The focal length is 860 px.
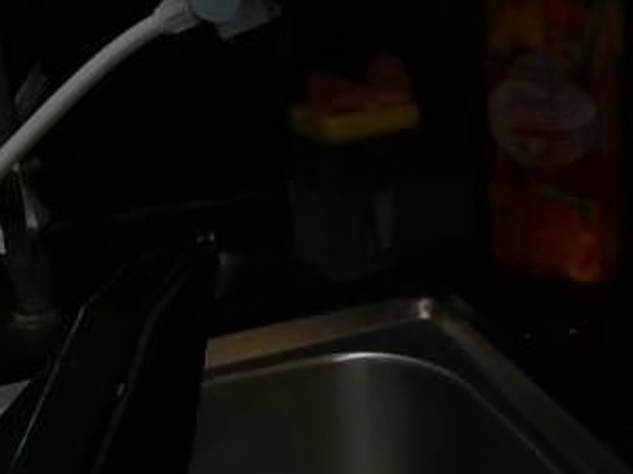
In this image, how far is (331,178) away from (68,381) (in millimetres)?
517

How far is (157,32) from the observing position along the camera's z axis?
449 mm

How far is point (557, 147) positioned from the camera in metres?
0.536

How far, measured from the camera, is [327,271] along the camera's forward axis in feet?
2.053

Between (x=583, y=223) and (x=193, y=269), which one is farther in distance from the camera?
(x=583, y=223)

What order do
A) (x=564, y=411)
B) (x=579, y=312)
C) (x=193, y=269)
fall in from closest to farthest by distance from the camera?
(x=193, y=269), (x=564, y=411), (x=579, y=312)

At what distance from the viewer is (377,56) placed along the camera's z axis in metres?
0.621

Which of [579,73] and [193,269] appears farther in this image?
[579,73]

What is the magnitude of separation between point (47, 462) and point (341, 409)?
0.507m

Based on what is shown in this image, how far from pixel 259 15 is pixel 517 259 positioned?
0.248 metres

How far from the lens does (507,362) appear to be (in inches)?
20.07

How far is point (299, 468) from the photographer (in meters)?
0.576

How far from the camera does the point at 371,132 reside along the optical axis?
1.923ft

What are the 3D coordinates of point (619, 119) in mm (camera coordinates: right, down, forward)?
(197, -76, 535)

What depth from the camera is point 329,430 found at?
0.572 metres

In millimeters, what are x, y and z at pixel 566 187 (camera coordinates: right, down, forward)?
(162, -32, 542)

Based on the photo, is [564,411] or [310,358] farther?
[310,358]

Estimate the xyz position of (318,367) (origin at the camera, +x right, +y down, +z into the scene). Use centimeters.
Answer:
(0.2, 8.3, 56.3)

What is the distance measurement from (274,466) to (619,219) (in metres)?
0.279

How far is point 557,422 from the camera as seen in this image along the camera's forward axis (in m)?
0.456

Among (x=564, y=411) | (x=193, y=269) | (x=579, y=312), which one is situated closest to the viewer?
(x=193, y=269)

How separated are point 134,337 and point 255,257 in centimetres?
56.3

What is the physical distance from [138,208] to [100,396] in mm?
601
